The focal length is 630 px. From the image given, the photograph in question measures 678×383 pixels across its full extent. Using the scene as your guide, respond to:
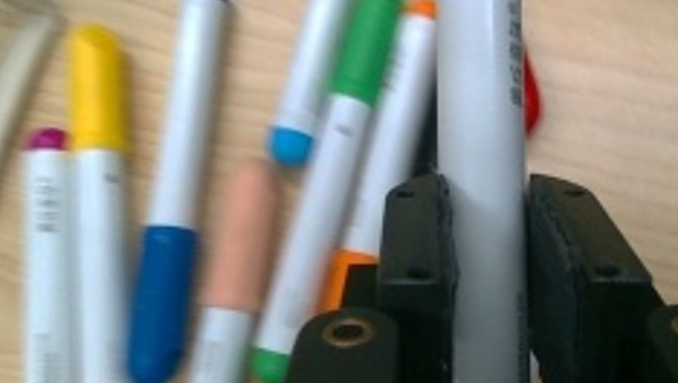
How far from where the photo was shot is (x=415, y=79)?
0.657 feet

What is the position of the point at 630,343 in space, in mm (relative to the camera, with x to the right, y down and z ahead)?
(35, 18, 72)

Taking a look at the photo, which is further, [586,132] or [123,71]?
[123,71]

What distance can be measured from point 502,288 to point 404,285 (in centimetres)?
2.7

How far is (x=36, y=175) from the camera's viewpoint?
0.212m

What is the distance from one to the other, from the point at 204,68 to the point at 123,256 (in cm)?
6.5

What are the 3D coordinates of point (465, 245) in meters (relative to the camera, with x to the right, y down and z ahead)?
(0.020, 0.009, 0.100)

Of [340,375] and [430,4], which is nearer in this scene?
[340,375]

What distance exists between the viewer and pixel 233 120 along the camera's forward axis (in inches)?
8.72

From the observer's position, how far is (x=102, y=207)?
0.680 feet

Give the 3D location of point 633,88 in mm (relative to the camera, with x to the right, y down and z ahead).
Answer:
(98, -35, 199)

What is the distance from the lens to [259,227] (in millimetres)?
197

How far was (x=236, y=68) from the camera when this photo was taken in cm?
22.6

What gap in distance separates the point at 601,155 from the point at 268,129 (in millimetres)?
111

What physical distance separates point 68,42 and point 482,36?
183 mm

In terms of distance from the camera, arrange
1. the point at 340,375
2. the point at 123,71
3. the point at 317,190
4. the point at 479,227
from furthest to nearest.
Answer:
1. the point at 123,71
2. the point at 317,190
3. the point at 479,227
4. the point at 340,375

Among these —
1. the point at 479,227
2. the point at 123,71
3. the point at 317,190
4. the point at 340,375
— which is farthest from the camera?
the point at 123,71

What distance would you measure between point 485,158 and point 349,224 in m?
0.094

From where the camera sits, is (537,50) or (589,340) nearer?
(589,340)

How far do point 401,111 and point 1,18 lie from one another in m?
0.155

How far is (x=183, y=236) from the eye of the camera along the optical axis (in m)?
0.200

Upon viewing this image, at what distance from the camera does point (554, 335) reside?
8.1 centimetres

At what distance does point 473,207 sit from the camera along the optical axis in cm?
10.0
